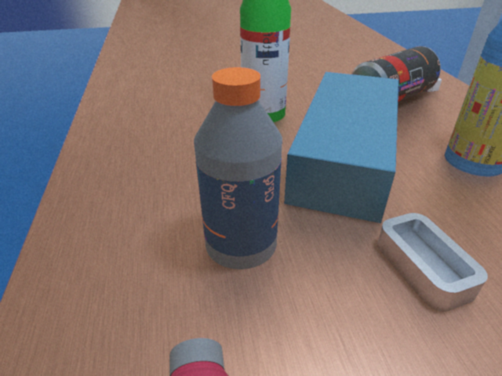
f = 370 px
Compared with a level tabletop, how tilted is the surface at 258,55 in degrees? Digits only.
90
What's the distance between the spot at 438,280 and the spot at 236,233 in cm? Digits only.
14
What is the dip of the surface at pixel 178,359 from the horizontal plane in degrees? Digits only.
37
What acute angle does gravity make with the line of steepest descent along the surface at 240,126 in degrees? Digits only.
31
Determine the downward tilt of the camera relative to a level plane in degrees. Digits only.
37
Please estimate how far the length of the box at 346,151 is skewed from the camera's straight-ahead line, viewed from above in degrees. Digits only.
18
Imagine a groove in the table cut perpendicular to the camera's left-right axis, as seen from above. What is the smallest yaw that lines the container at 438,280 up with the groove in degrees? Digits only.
20
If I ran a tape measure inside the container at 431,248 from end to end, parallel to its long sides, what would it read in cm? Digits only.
6
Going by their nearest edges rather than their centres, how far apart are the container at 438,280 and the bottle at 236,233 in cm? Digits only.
8
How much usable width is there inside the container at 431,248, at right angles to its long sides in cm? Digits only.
3
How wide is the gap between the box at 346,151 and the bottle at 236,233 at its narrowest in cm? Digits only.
3
